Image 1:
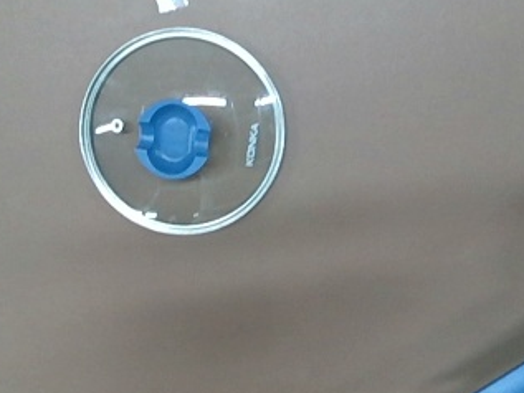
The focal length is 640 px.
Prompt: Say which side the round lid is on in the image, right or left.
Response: left

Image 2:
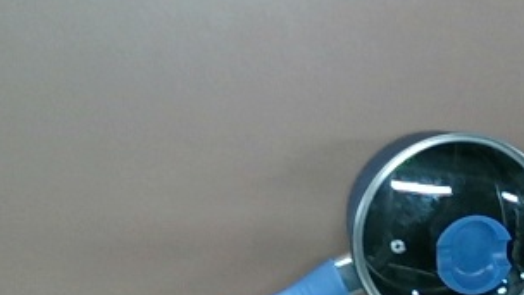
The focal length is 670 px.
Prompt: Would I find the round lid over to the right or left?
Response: right

